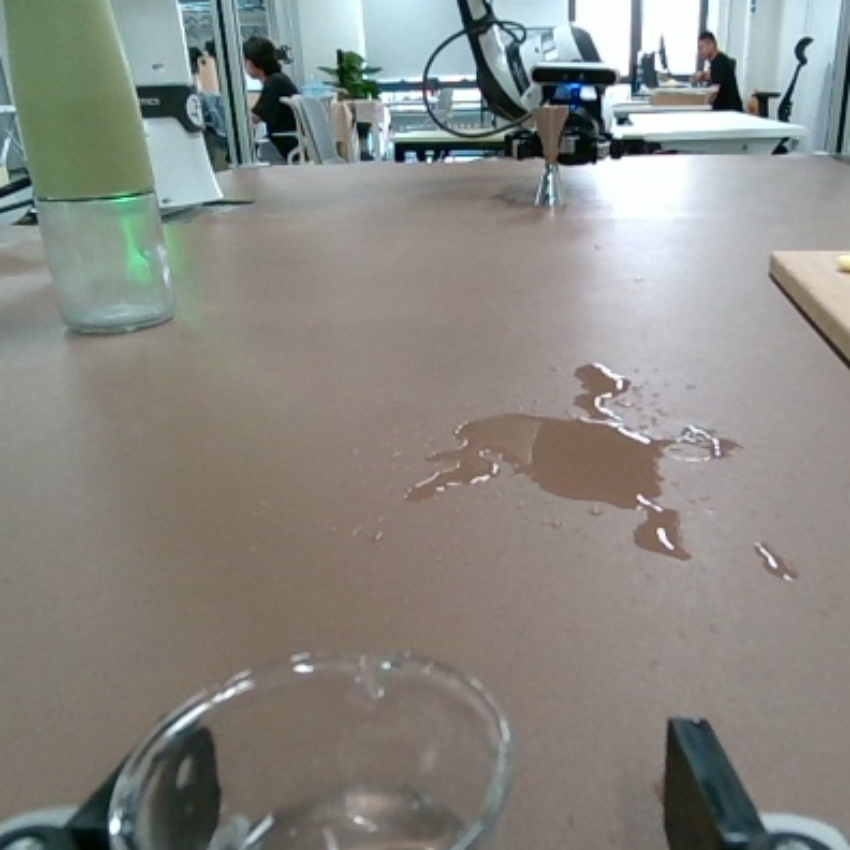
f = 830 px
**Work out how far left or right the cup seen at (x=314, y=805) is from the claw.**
0.027 m left, approximately.

